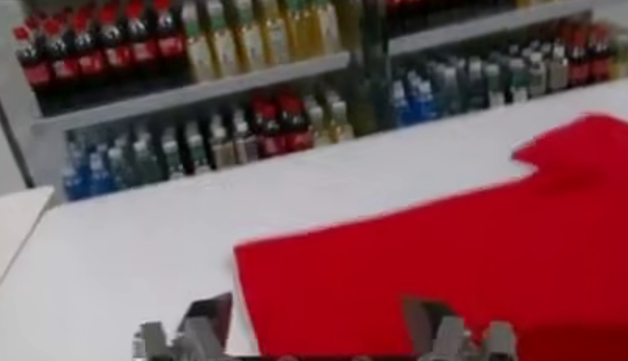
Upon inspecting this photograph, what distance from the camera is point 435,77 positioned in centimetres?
158.8

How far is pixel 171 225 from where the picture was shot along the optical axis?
570mm

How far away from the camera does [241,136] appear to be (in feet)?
4.812

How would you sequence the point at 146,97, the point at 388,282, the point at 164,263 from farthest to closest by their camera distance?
the point at 146,97
the point at 164,263
the point at 388,282

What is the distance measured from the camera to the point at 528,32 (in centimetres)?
175.9

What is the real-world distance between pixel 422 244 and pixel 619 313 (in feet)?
0.516

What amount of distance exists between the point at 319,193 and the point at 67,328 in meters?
0.290

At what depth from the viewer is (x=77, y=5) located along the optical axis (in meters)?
1.506

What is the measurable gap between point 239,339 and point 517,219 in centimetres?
27.2

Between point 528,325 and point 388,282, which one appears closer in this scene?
point 528,325

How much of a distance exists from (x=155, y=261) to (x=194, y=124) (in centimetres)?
109.2

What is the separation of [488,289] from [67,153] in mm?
1495

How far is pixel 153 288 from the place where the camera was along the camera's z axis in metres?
0.471

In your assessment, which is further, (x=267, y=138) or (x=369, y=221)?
(x=267, y=138)

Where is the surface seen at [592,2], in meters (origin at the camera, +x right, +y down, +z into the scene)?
(0.803, -0.514, 1.533)

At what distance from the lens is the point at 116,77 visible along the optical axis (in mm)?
1350

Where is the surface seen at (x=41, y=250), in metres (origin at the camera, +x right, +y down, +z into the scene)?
(-0.309, 0.080, 0.564)

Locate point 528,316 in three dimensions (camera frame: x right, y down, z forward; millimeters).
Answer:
(152, 97, 374)

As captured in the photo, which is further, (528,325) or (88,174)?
(88,174)

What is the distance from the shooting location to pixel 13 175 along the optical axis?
78.16 inches

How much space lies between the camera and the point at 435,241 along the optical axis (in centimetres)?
47.1

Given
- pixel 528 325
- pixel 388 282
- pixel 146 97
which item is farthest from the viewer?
pixel 146 97

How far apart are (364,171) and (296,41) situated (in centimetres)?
89.6
